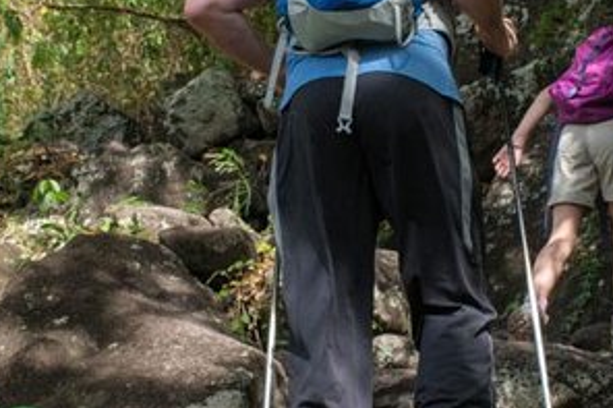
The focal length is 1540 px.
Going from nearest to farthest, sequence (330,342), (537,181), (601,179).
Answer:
(330,342) → (601,179) → (537,181)

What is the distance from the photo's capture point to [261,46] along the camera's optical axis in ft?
17.5

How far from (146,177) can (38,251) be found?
1568 mm

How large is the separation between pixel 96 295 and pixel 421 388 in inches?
109

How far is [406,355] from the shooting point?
324 inches

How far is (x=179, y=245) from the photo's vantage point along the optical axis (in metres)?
9.11

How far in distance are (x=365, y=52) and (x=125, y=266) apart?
3.07m

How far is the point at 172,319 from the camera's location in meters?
6.93

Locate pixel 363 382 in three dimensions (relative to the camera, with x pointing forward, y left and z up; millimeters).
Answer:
(4664, -174, -543)

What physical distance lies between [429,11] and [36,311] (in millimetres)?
2889

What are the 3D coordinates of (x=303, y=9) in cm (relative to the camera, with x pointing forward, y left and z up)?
(476, 1, 60)

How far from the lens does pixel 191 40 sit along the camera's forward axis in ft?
45.3

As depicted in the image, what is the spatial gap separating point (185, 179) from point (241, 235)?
2.26 metres

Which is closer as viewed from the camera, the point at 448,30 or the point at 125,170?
the point at 448,30

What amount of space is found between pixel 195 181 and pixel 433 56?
21.9 feet

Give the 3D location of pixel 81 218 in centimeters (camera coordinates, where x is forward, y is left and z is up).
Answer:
(1078, 157, -10)

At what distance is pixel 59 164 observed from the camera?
11.5 meters

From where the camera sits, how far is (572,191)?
8.23 meters

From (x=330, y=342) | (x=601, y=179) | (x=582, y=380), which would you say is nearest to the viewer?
(x=330, y=342)

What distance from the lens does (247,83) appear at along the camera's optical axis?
1242cm

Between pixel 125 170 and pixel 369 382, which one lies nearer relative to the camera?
pixel 369 382

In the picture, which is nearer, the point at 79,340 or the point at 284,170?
the point at 284,170

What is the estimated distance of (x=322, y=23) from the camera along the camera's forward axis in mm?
4723
